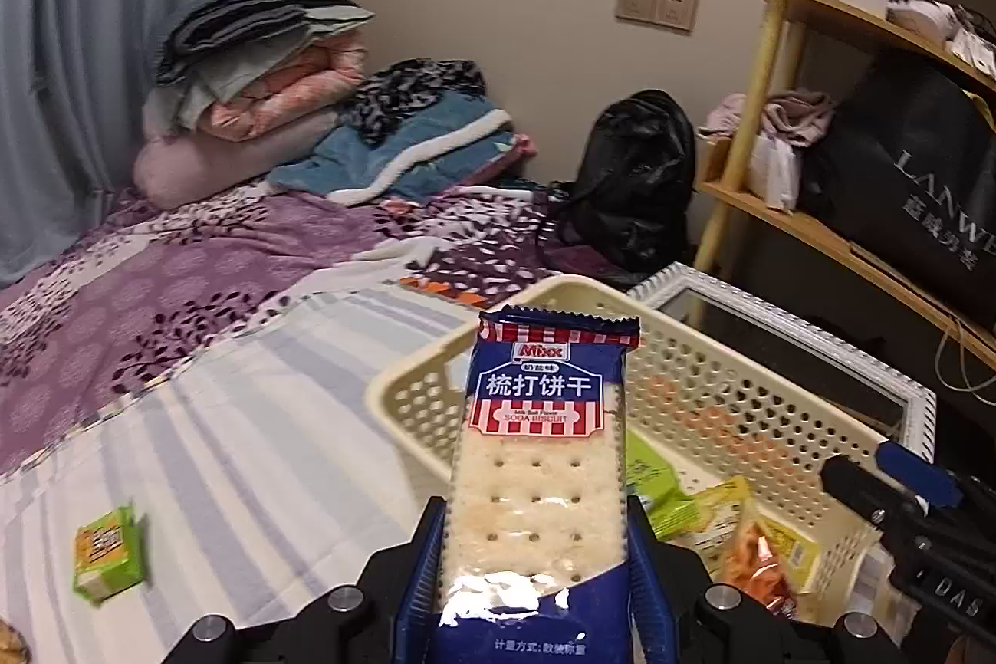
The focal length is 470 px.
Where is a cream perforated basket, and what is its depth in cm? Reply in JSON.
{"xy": [711, 409], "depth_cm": 31.3}
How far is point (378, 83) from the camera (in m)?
0.933
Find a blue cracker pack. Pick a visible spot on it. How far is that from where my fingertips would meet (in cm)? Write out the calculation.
Where the fingertips would meet: at (529, 514), depth ≈ 13.1 cm
Blue cracker pack: at (533, 624), depth ≈ 8.7 cm
Ahead = object depth − fingertip depth = 8.7 − 13.1 = -4.4 cm
Right of the fingertips ≈ 0.1 cm
Down from the fingertips ≈ 1.2 cm
Distance = √(ahead² + right² + down²) = √((-4.4)² + 0.1² + 1.2²) = 4.6 cm
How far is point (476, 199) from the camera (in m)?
0.960
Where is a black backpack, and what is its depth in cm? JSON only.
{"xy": [631, 195], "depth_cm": 69.5}
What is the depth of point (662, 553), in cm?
9.2
